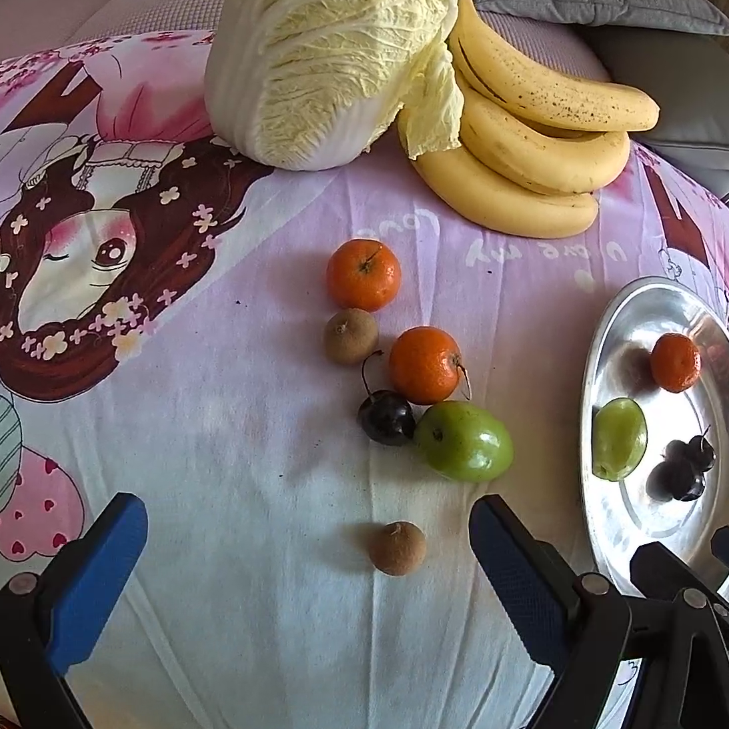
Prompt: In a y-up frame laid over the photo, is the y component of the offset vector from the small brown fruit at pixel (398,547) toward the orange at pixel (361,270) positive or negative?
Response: positive

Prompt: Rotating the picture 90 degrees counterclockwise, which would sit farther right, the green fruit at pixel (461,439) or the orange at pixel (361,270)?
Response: the green fruit

